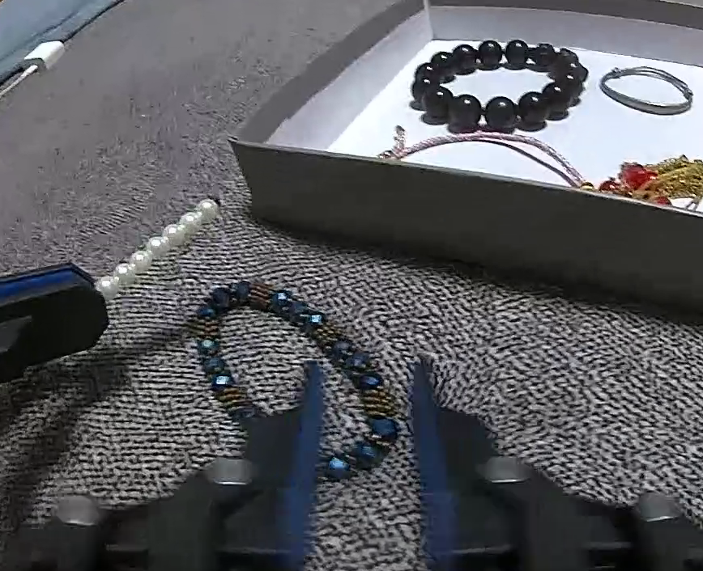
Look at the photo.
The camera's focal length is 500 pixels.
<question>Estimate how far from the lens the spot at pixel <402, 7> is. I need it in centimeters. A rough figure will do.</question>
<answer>25</answer>
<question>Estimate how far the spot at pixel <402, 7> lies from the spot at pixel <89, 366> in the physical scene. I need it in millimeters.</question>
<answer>238</answer>
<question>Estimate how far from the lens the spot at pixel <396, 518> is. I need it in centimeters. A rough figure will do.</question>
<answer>10</answer>
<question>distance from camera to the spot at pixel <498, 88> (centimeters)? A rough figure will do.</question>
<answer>22</answer>
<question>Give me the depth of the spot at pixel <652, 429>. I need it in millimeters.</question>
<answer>98</answer>
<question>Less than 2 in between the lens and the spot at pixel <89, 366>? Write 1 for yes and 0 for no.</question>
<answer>0</answer>
